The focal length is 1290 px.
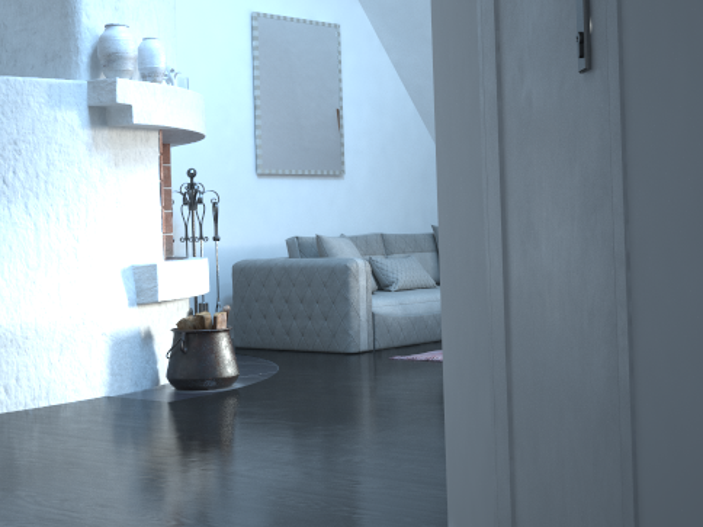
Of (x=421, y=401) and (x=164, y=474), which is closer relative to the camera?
(x=164, y=474)

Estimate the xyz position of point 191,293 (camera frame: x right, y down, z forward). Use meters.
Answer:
(-0.88, 0.17, 7.02)

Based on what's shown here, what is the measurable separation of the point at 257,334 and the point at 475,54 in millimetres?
6320

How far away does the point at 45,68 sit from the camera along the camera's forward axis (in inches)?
261

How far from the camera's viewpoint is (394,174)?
1065cm

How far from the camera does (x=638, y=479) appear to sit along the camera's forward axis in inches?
58.7

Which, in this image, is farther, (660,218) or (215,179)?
(215,179)

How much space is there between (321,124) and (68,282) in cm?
397

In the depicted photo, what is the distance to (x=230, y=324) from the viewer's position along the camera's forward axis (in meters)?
9.19

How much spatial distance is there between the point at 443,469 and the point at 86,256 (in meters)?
2.81

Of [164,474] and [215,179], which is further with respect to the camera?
[215,179]

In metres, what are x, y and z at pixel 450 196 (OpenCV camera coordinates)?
(0.22, -0.15, 2.92)

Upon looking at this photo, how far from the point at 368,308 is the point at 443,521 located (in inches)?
191

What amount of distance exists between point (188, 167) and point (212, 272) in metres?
0.76

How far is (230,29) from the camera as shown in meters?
9.21

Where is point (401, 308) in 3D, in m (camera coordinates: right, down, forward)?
(0.34, 0.30, 8.69)

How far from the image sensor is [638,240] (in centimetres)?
145

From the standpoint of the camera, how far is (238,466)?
14.4ft

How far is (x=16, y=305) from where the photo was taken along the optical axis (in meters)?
6.02

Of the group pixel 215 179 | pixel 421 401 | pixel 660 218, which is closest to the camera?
pixel 660 218

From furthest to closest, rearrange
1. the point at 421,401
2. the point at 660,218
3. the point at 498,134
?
the point at 421,401 > the point at 498,134 > the point at 660,218

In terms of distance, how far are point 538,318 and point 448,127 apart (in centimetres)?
98

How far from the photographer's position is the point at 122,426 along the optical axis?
5416mm
